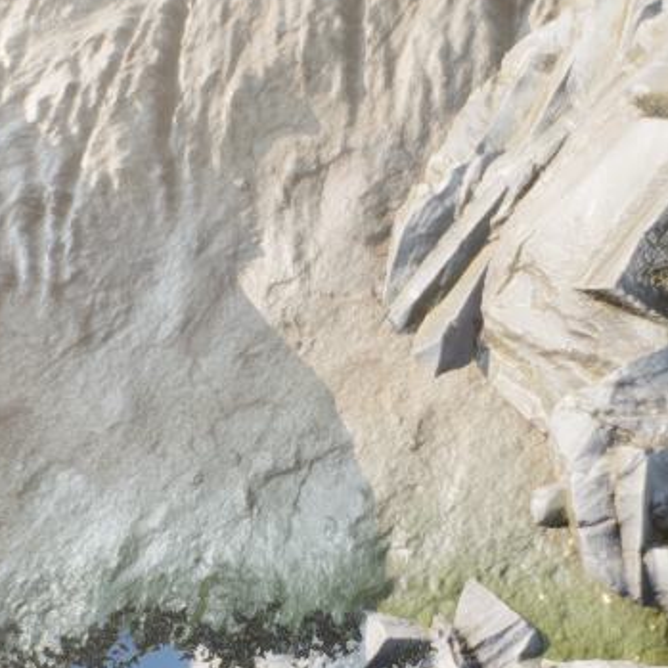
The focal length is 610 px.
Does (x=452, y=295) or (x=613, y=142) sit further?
(x=452, y=295)

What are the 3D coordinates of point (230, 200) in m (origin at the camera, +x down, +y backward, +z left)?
(-5.28, -26.43, 4.37)

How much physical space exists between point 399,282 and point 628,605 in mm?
12135

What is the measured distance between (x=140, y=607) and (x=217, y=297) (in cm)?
1193

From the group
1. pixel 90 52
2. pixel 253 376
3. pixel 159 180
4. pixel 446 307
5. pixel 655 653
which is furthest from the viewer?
pixel 90 52

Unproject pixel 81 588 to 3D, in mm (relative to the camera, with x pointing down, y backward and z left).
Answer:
(6996, -15629, 6943)

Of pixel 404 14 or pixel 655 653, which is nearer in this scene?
pixel 655 653

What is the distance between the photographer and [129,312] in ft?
78.9

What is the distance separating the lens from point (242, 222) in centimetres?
2556

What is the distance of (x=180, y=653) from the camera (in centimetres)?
1323

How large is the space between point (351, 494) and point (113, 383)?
10.7 m

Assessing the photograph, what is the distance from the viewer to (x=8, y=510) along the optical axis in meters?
18.4

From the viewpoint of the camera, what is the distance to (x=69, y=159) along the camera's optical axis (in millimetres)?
29659

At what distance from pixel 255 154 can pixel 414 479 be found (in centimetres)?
1757

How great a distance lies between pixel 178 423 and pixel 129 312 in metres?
6.46

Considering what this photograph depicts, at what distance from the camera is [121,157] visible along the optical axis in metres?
28.7

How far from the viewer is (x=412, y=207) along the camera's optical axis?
22.1m

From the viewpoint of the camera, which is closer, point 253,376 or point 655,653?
point 655,653

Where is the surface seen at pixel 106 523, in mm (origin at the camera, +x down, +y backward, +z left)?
(5709, -17363, 6828)

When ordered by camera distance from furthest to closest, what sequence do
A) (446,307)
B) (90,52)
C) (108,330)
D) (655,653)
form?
(90,52), (108,330), (446,307), (655,653)

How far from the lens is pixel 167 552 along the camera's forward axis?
15894 mm

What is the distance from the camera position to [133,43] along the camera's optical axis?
35.2 m

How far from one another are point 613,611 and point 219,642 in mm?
8291
